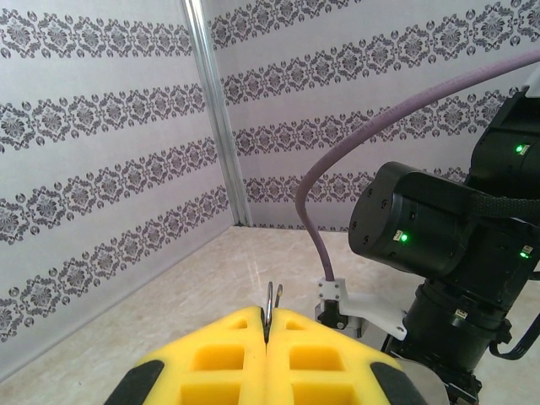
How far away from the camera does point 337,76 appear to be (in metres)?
0.691

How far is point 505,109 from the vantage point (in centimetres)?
23.4

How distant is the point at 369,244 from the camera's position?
0.697 feet

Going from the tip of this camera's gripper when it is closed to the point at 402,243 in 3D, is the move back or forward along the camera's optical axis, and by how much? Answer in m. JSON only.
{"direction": "forward", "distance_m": 0.110}

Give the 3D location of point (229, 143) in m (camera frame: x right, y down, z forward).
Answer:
(-0.092, -0.164, 0.889)

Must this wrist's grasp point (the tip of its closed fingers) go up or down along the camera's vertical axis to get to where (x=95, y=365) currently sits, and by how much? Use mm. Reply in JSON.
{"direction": "down", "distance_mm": 188}

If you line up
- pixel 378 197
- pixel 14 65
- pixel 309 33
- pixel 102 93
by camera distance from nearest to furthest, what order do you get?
pixel 378 197
pixel 14 65
pixel 102 93
pixel 309 33

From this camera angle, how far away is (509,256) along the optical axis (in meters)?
0.211

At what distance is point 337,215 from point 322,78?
31.8cm

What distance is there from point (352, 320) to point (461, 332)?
8.1 centimetres

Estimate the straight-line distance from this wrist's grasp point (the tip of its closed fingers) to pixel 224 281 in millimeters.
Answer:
535

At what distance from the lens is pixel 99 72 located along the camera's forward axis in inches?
24.59

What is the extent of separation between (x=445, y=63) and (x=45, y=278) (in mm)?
782

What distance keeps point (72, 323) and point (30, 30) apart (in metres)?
0.492

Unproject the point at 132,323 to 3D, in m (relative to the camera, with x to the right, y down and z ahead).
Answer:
(-0.216, 0.193, 0.539)

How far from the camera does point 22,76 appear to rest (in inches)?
20.47

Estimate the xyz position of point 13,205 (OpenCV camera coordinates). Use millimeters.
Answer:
(-391, 0, 511)

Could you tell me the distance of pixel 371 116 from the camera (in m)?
0.685

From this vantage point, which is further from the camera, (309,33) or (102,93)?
(309,33)

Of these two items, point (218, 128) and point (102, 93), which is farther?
point (218, 128)

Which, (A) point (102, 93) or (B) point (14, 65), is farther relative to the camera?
(A) point (102, 93)

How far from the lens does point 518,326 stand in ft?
1.230

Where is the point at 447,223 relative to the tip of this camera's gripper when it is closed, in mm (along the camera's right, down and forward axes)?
(116, -23, 116)

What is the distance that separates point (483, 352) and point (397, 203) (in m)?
0.132

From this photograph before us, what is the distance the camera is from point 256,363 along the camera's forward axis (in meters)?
0.064

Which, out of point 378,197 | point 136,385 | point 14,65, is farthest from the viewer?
point 14,65

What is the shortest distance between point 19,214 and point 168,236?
0.298 metres
